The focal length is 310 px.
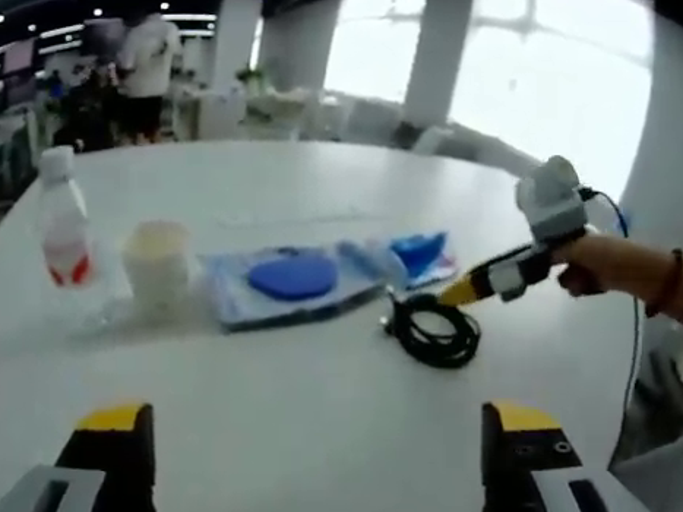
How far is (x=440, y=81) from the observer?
8.331 feet

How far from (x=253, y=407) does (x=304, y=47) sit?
17.441ft

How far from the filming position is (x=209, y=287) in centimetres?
32.3

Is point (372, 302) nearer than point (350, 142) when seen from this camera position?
Yes

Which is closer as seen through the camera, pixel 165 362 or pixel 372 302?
pixel 165 362

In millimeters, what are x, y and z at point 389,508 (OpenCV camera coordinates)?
(39, 177, 165)

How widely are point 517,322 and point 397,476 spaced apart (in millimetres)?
302

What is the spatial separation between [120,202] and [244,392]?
440 mm

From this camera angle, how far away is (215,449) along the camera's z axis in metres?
0.177

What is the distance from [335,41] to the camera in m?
3.672

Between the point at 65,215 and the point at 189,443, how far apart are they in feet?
0.660

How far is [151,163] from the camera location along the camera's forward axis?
0.646 meters

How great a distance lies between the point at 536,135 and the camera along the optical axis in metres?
1.967

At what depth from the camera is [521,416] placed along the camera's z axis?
84 mm

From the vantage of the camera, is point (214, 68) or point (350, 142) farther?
point (214, 68)

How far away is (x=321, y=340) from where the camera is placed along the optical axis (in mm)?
296

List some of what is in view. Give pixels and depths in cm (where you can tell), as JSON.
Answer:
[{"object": "clear bottle", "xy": [65, 233]}, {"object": "pale cup", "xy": [155, 262], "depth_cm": 22.8}]

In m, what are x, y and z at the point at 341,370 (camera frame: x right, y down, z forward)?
(0.001, 0.104, 0.269)
